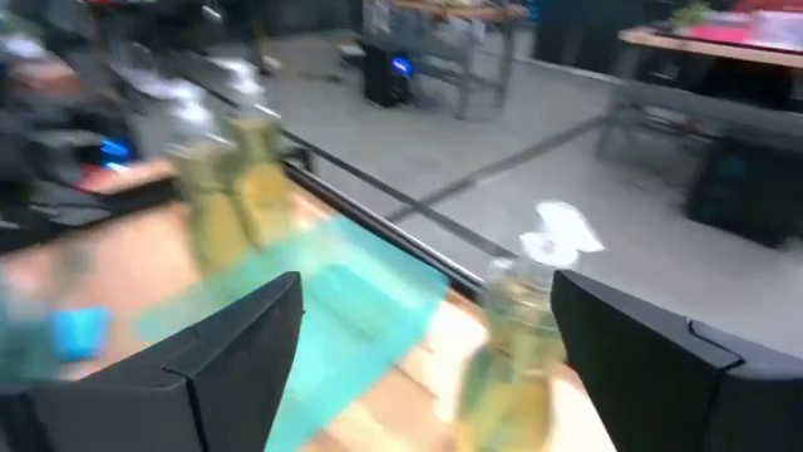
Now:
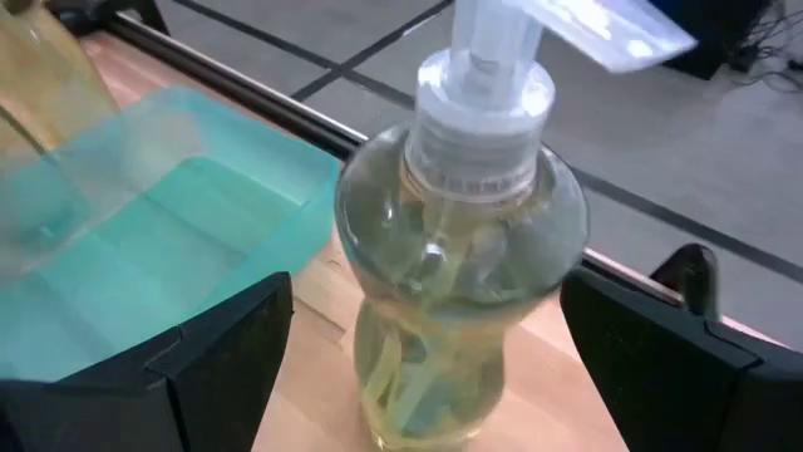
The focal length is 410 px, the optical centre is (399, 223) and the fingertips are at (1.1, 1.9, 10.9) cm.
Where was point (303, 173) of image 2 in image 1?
[411, 282]
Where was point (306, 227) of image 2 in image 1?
[412, 322]
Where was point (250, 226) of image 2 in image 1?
[371, 317]
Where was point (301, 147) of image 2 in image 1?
[415, 263]
